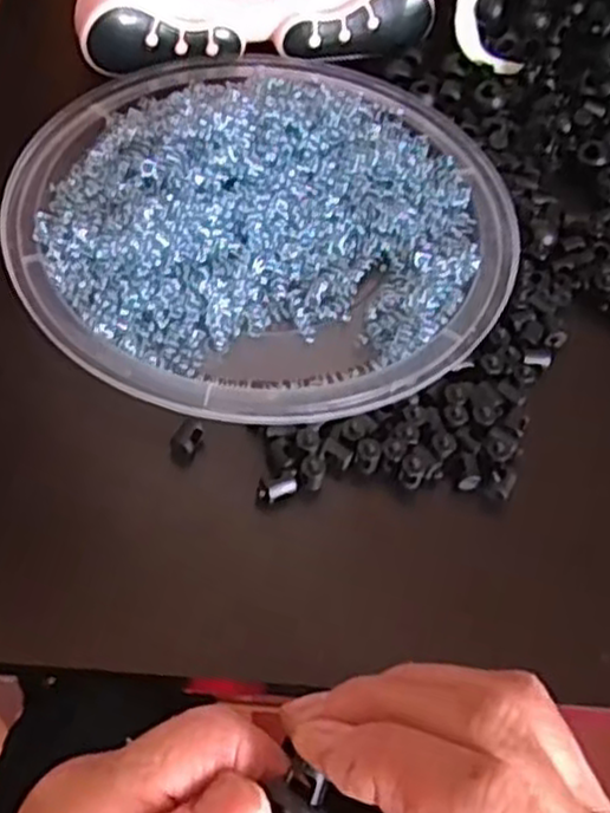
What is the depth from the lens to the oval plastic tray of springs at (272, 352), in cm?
39.9
